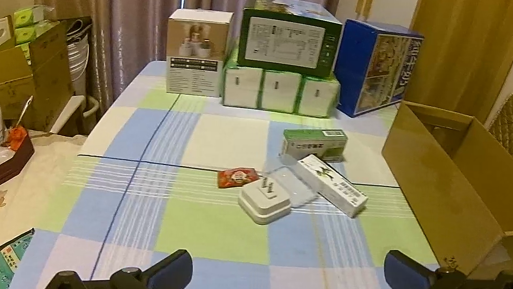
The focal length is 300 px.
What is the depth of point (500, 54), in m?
0.83
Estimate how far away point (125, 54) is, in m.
1.40
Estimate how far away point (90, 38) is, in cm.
123.2
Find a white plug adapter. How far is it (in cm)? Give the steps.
Location: (264, 203)
Edges: (244, 211), (285, 189)
Span in the image = sqrt((285 - 244)**2 + (211 - 189)**2) = 47 px
Physical span ~ 6.9 cm
Distance = focal length * physical span / span in the image = 300 * 6.9 / 47 = 44.0 cm
